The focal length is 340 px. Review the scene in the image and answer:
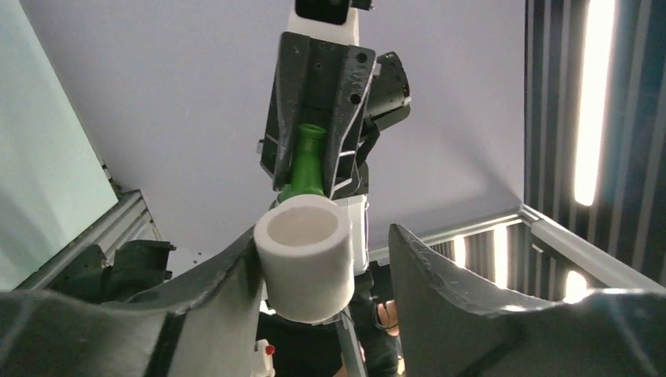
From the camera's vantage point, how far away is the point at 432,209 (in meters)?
0.864

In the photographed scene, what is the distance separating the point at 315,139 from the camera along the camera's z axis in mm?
223

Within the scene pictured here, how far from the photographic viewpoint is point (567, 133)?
2.223m

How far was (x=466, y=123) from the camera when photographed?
789 mm

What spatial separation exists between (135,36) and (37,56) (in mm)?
162

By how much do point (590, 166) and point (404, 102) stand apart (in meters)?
2.318

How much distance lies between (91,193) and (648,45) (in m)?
2.348

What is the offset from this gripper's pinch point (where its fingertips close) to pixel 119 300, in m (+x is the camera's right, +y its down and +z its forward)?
(-0.276, 0.126, 0.283)

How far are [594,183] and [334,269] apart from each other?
2.561 m

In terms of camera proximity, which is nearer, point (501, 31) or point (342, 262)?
point (342, 262)

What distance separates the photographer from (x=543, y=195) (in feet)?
8.454

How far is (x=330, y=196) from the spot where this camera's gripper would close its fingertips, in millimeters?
52

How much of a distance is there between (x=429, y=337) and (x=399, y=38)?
28.09 inches

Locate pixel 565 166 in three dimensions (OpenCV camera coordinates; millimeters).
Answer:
(1586, -161, 2303)

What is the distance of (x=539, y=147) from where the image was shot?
8.239ft

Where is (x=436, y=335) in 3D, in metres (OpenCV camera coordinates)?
(0.023, 0.034, 0.078)

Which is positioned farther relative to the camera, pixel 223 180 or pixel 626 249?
pixel 626 249

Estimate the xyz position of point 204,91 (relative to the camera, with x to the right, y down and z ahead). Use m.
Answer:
(-0.273, -0.205, 0.703)

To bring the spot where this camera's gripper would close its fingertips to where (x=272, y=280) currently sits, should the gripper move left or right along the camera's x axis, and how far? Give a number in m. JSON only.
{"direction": "left", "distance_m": 0.020}

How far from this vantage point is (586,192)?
2.160 meters

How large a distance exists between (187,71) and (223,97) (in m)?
0.084

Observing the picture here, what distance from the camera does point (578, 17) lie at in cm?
195.9

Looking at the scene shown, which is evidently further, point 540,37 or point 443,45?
point 540,37

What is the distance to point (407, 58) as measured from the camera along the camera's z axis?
715mm

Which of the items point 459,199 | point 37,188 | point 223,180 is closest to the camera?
point 37,188

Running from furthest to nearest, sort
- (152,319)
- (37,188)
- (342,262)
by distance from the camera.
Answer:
1. (37,188)
2. (342,262)
3. (152,319)

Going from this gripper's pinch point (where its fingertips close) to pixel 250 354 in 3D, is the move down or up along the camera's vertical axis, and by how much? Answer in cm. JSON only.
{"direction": "down", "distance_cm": 3.4}
